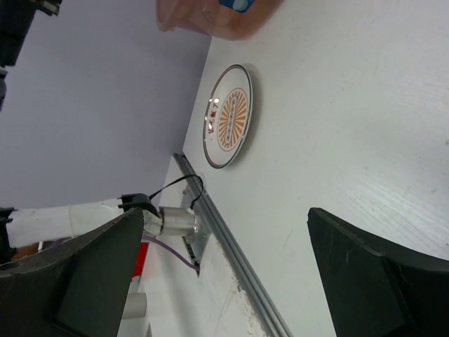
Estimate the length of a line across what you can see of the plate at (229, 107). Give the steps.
Real size: about 19.4 cm
Edge pixels: (216, 167), (239, 65)
Size in pixels = sqrt((239 - 216)^2 + (167 - 65)^2) = 105 px
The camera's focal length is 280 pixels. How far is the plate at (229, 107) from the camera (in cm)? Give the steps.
Distance from the camera = focal length * real size / size in pixels = 280 * 19.4 / 105 = 51.7 cm
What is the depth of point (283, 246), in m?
0.36
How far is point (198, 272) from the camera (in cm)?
59.0
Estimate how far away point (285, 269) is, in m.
0.35
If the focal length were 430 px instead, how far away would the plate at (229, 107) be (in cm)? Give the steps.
Distance from the camera = focal length * real size / size in pixels = 430 * 19.4 / 105 = 79.4 cm
